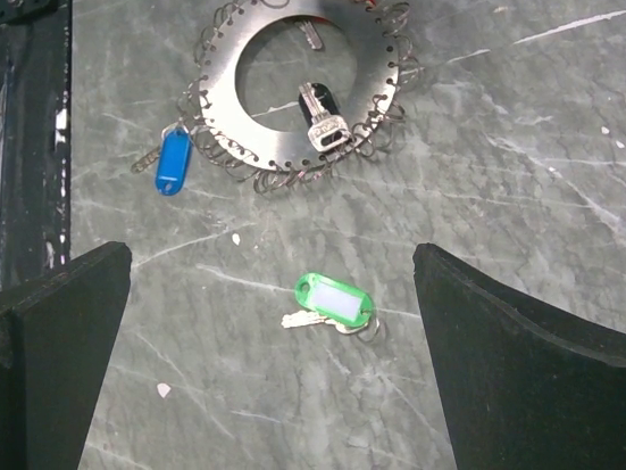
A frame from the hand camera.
Q: Trimming a strip off just one side edge, which side, left or right, would you crop to cut out the green-tagged key at (326, 296) but keep the blue plastic tag at (176, 146)?
A: right
Q: The blue plastic tag at (176, 146) is not as close as the green-tagged key at (326, 296) to which side edge of the photo, left or right?
A: right
